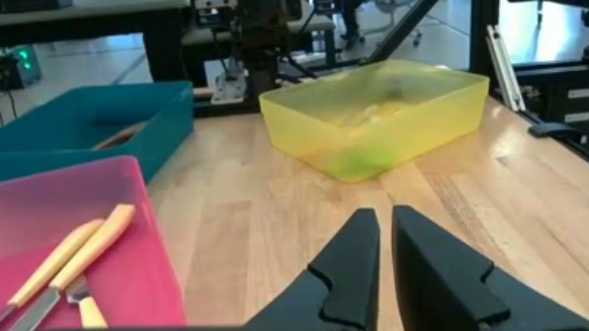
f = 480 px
lens-to-point at (11, 9) distance ... 105.4 cm
lens-to-point at (233, 189) distance ... 53.6 cm
lens-to-point at (227, 189) distance ... 53.7 cm
lens-to-point at (175, 61) distance ... 110.1 cm
lens-to-point at (411, 78) distance ... 71.8 cm
lens-to-point at (482, 63) distance ... 74.2 cm
the point at (364, 255) depth estimate ... 8.0 cm
